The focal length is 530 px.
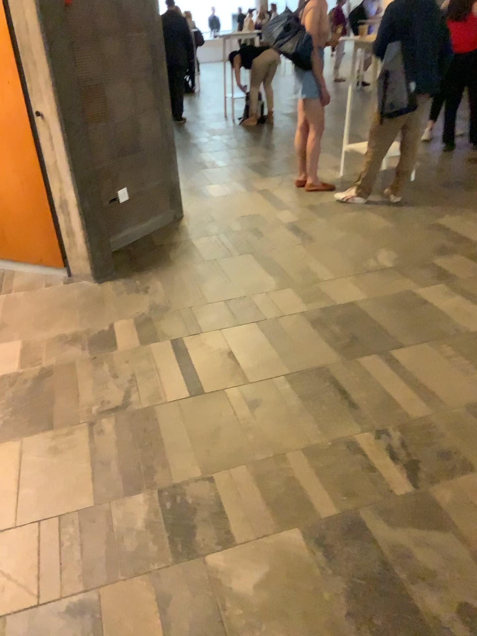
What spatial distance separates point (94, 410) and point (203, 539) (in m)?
0.83

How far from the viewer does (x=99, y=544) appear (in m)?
1.63

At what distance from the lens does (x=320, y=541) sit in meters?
1.60

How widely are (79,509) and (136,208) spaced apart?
2.66 m

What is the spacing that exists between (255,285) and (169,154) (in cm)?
155

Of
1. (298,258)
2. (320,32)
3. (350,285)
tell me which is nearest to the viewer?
(350,285)

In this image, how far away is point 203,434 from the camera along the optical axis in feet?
6.72

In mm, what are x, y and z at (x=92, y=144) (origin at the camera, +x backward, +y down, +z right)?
(-3484, -1100, -959)

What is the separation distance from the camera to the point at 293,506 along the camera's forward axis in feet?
5.64

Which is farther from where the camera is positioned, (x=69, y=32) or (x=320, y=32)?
(x=320, y=32)

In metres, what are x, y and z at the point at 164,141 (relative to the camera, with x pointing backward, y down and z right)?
(-4.03, -1.29, -0.56)

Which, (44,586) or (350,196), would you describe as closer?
(44,586)

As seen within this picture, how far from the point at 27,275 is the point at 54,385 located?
1368mm

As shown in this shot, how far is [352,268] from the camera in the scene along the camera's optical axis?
3318 mm

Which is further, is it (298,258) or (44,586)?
(298,258)

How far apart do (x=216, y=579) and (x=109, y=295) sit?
6.62ft

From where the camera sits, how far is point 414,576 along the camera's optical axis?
4.85 feet

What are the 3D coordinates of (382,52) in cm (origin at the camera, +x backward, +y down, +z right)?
(-382, -187, 105)

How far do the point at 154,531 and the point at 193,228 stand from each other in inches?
109

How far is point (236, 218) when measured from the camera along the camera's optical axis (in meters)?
4.22

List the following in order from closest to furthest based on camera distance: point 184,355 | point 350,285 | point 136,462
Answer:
point 136,462
point 184,355
point 350,285

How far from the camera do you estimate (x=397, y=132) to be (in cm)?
412

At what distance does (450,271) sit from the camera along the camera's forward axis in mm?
3195
